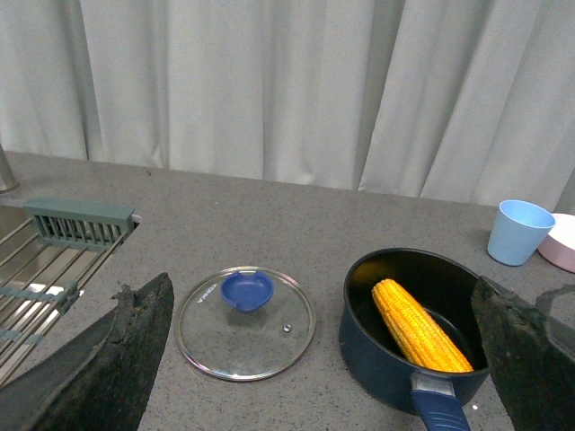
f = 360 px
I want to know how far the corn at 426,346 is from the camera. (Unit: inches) Roughly 13.8 in from the viewpoint.
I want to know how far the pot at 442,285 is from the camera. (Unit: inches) Roughly 17.2 in from the viewpoint.
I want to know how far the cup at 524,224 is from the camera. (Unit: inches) Roughly 20.2 in from the viewpoint.
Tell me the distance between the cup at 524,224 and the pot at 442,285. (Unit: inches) It's about 7.3 in.
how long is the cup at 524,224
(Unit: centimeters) Around 10.3 cm long.
